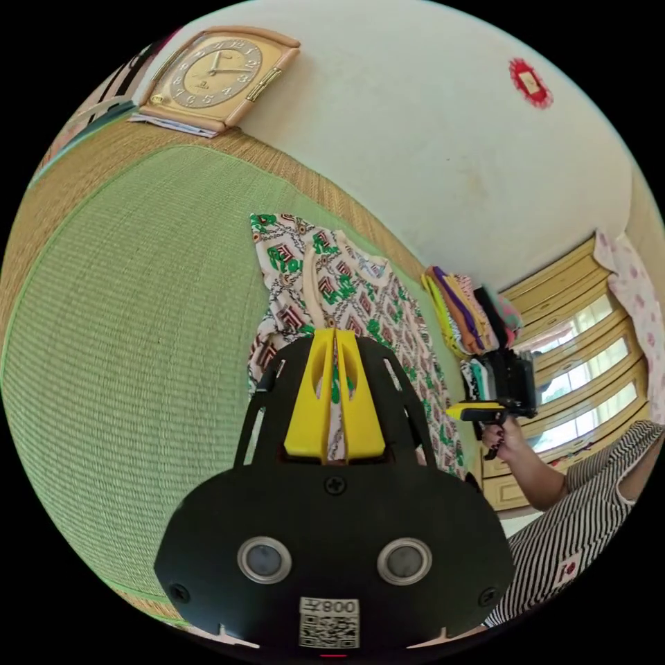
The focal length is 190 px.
For the surface at (199, 475) versus the surface at (205, 368), closer to the camera is the surface at (199, 475).
When the surface at (171, 410) and the surface at (193, 350) are compared by camera distance, the farther is the surface at (193, 350).
In this image, the surface at (251, 368) is behind the surface at (224, 408) by roughly 37 mm.
